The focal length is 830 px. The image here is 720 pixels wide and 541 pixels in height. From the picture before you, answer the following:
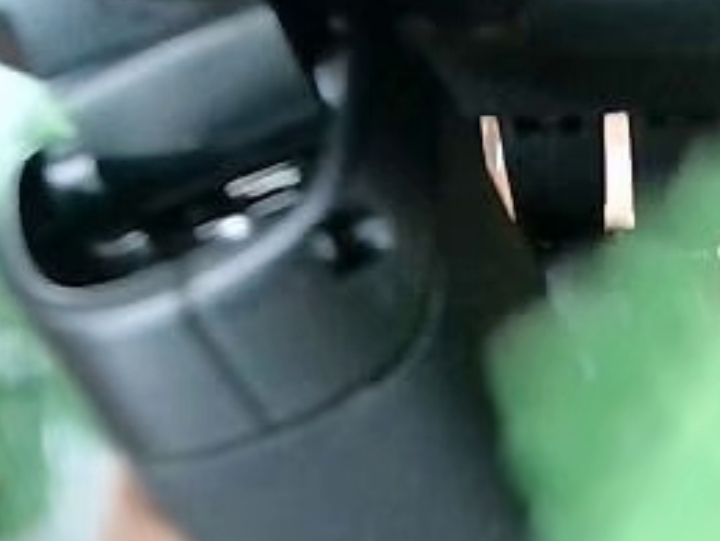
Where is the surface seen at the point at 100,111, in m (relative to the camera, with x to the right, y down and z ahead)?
(-0.017, -0.010, 0.063)

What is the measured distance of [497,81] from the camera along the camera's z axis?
7.5cm

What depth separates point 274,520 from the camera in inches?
2.63

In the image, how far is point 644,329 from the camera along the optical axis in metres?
0.08

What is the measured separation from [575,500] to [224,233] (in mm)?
37

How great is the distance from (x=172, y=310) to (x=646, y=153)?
5.6cm

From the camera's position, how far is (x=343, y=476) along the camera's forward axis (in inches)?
2.53

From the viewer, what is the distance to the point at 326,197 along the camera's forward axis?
0.06 metres

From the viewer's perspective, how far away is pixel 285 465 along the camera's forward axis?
0.06 meters

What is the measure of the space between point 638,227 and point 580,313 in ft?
0.05

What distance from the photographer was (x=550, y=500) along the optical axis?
7.0 centimetres

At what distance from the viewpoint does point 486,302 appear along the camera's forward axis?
0.07m

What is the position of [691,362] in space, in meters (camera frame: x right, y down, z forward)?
(0.034, 0.009, 0.080)

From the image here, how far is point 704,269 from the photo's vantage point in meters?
0.08

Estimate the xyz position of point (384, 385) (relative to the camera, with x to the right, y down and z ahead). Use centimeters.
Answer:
(0.2, 0.8, 6.1)

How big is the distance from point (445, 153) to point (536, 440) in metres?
0.03

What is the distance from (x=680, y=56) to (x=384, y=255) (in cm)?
3.0
